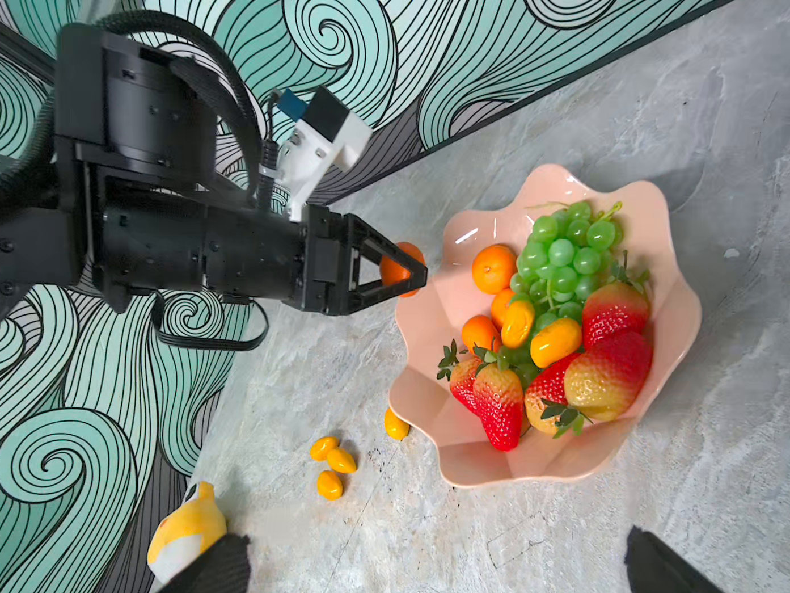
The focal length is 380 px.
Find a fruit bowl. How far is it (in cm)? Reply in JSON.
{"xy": [431, 315], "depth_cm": 38.9}
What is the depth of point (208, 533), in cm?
50.1
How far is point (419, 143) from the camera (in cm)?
62.3
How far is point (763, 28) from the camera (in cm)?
32.4
